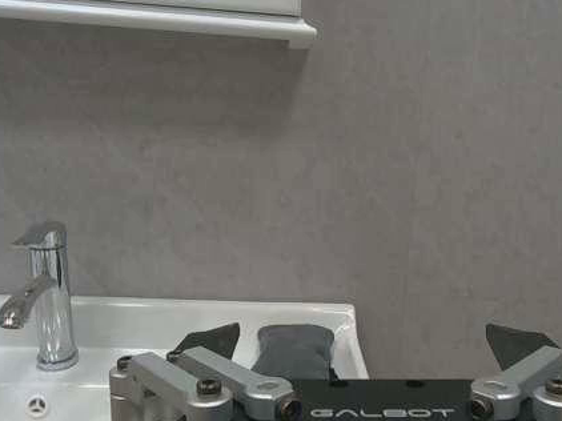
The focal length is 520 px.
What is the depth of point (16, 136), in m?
0.673
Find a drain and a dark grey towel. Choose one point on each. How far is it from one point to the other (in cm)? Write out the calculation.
Drain: pixel (39, 407), depth ≈ 62.2 cm
Dark grey towel: pixel (293, 351), depth ≈ 65.1 cm
Gap across the image ≈ 31.2 cm
Depth gap = 65.1 − 62.2 = 2.9 cm
Straight-line distance = √(gap across the image² + depth gap²) = √(31.2² + 2.9²) = 31.3 cm
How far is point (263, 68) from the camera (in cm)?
68.9
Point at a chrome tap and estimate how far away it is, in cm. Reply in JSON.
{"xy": [44, 297], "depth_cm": 63.3}
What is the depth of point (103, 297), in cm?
72.4
